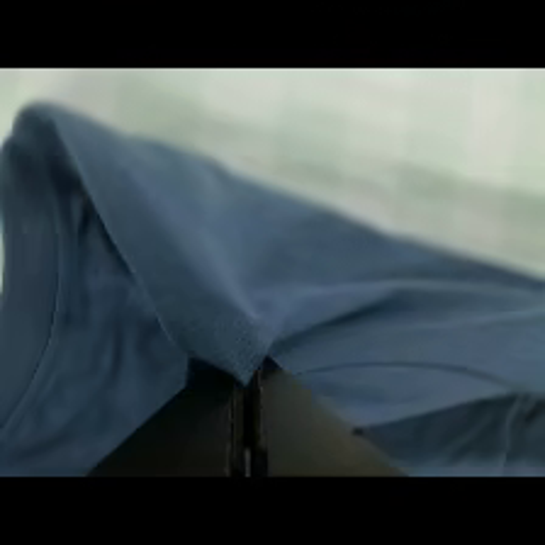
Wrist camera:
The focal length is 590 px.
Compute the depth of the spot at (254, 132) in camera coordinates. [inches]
10.9 inches

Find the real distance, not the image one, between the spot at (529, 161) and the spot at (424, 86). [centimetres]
8.9 centimetres

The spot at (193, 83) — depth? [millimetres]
264 millimetres

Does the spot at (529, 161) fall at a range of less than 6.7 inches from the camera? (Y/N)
N

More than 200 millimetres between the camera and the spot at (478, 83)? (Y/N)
Y

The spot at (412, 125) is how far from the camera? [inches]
12.4 inches

